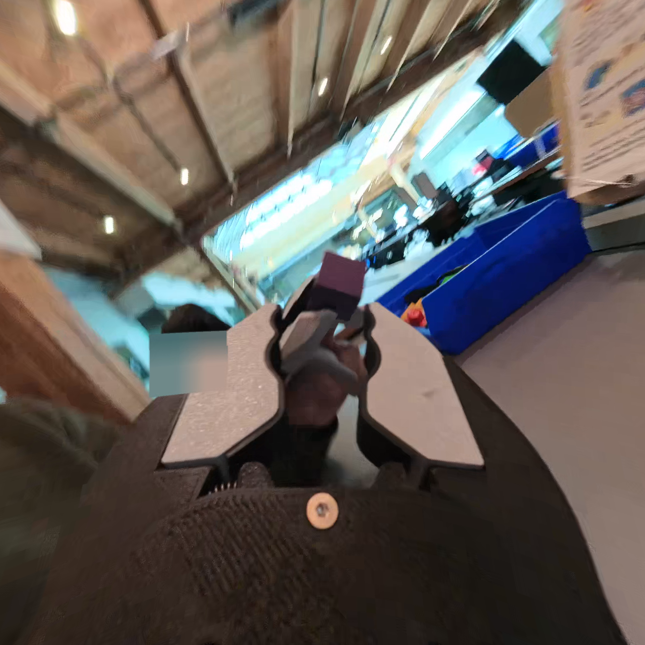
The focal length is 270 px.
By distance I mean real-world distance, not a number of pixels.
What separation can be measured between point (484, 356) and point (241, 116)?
482.6cm

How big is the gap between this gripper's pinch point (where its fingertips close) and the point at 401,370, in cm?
6.7

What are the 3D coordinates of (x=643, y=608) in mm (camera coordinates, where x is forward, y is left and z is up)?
(123, -146, -130)

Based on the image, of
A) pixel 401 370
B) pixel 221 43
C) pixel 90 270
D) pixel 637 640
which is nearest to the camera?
pixel 401 370

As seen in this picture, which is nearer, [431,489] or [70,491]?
[431,489]

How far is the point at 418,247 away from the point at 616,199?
4.375 meters

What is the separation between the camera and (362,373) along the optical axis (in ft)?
0.830

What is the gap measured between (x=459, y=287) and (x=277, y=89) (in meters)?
4.867

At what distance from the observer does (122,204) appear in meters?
3.895

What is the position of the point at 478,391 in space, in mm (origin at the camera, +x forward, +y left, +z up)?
(80, -46, -20)

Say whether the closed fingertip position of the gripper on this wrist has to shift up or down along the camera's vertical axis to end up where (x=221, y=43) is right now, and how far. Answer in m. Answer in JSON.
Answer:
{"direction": "up", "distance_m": 2.853}

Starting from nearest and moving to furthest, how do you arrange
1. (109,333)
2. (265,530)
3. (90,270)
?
(265,530), (109,333), (90,270)

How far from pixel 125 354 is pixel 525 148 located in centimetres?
540.5

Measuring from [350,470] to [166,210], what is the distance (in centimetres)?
504.4

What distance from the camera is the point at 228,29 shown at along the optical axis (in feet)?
8.840

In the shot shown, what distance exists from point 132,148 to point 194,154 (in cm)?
92.9

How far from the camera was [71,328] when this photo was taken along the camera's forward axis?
74.3cm

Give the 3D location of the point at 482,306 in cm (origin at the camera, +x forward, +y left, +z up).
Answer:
(38.3, -22.6, 2.2)

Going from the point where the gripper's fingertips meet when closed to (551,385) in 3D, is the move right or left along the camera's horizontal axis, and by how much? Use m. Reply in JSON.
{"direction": "right", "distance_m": 0.214}

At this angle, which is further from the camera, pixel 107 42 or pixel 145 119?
pixel 145 119

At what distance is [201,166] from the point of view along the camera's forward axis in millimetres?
4268

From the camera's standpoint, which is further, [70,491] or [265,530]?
[70,491]

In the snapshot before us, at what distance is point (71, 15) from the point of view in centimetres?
174.1

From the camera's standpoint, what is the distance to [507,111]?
62.35 inches

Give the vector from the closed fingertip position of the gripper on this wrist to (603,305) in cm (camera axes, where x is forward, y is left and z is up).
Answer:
(15.6, -31.2, 1.1)

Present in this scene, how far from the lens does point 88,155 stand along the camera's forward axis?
8.566 ft

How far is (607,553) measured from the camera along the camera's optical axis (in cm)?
14.4
